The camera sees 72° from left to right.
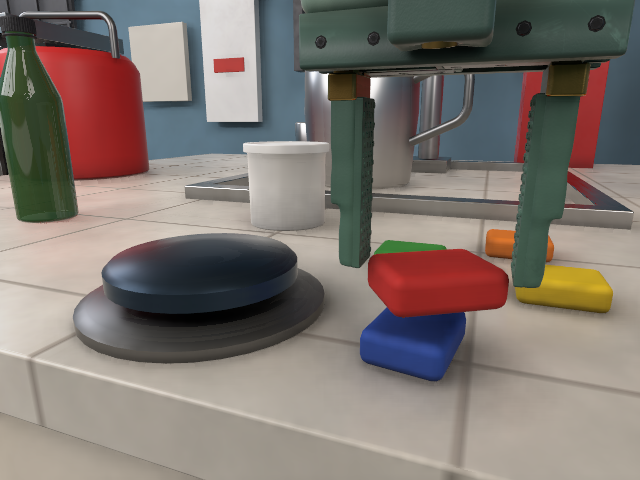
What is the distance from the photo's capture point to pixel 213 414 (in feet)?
0.585

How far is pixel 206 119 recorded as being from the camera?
2188 millimetres

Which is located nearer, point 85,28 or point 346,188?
point 346,188

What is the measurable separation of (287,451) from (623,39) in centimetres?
18.1

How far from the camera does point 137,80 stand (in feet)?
3.142

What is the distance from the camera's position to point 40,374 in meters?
0.213

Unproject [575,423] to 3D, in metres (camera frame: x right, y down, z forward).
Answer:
(0.097, 0.070, 0.167)

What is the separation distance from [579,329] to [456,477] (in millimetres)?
142

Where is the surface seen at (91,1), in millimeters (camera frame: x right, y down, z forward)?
(-1178, -1230, 2264)

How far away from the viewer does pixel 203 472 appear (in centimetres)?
18.9

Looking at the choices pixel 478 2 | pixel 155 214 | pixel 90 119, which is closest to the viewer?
pixel 478 2

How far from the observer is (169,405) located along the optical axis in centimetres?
18.6

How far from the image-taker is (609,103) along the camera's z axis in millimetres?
1583

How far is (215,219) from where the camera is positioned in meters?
0.524

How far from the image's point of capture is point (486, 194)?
2.329ft

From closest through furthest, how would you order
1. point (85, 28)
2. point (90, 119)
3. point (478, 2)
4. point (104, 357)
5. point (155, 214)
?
point (478, 2), point (104, 357), point (155, 214), point (90, 119), point (85, 28)

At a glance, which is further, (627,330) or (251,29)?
(251,29)

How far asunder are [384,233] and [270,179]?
131 mm

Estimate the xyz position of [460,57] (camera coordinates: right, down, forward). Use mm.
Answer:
(49, -63, 153)

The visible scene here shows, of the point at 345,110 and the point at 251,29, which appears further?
the point at 251,29

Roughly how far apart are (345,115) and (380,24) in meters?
0.038

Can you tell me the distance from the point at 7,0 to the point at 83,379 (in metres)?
2.996

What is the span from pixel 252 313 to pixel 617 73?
5.967ft
